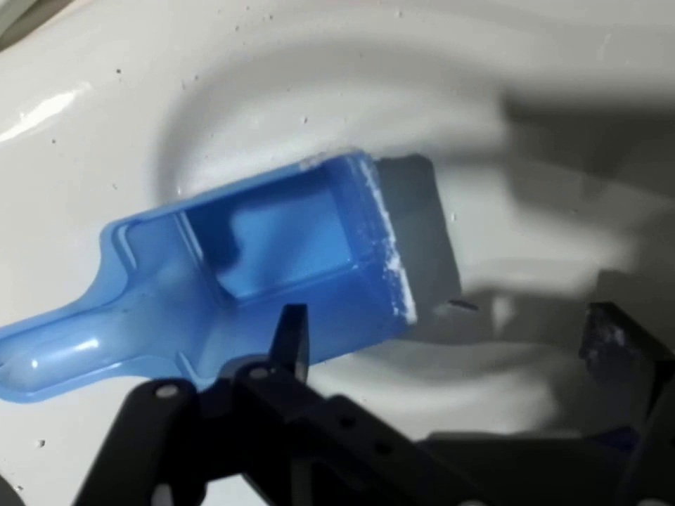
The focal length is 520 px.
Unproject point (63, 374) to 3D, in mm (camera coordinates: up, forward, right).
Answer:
(-36, 154, -80)

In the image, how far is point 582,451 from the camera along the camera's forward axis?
0.298 feet

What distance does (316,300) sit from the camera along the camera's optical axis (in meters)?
0.187

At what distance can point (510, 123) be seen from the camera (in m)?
0.188

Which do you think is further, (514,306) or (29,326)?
(514,306)

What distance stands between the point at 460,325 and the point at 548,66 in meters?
0.104

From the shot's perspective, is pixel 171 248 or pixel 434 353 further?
pixel 434 353

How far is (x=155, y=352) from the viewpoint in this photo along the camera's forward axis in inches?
6.24

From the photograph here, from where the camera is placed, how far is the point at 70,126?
0.588 feet

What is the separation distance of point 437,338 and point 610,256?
0.256 feet

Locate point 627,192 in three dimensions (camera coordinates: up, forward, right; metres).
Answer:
(0.024, 0.201, 0.114)

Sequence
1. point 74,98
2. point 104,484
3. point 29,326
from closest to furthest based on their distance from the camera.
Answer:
point 104,484 < point 29,326 < point 74,98

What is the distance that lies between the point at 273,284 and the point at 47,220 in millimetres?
83

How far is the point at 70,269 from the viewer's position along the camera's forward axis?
19.3cm

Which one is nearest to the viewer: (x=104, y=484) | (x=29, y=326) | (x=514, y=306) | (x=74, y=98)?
(x=104, y=484)

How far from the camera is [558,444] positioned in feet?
0.304

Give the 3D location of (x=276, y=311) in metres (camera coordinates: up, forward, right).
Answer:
(-0.022, 0.191, -0.022)

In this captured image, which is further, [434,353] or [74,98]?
[434,353]

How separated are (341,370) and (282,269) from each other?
51 mm

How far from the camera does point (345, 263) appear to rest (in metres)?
0.198

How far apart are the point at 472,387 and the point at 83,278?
0.163 meters

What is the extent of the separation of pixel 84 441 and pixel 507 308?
0.596 ft

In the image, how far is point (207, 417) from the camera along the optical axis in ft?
0.362
